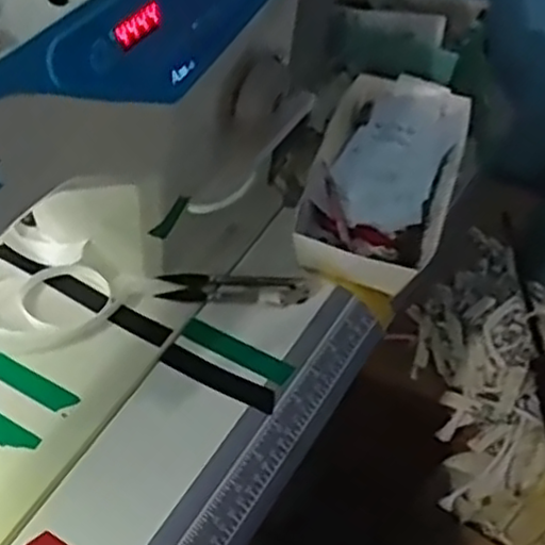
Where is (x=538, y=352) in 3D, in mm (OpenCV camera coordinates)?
(245, 82, 760)

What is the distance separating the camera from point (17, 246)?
535mm

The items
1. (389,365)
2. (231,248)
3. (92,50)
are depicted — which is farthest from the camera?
(389,365)

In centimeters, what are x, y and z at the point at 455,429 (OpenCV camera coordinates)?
(16.7, 14.9, 71.7)

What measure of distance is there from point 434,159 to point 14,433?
1.275 feet

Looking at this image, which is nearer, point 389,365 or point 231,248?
point 231,248

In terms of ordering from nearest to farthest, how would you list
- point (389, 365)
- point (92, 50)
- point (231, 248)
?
1. point (92, 50)
2. point (231, 248)
3. point (389, 365)

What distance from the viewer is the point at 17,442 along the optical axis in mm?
422

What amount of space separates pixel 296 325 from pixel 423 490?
1.067 ft

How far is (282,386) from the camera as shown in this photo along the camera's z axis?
48.1cm

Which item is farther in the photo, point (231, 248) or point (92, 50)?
point (231, 248)

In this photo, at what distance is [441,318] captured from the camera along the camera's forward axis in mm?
779

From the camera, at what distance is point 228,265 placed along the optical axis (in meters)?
0.554

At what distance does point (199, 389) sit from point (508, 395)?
0.365m

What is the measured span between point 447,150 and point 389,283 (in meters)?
0.147

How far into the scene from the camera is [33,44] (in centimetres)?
31.6

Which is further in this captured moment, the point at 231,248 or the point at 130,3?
the point at 231,248

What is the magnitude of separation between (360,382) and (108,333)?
312 millimetres

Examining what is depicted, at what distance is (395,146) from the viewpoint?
2.129 ft

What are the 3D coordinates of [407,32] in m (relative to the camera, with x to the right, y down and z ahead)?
(0.101, -0.186, 0.681)

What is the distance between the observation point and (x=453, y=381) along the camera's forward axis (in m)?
0.733

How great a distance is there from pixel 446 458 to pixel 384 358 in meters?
0.113

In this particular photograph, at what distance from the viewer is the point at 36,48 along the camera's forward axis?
31.8cm
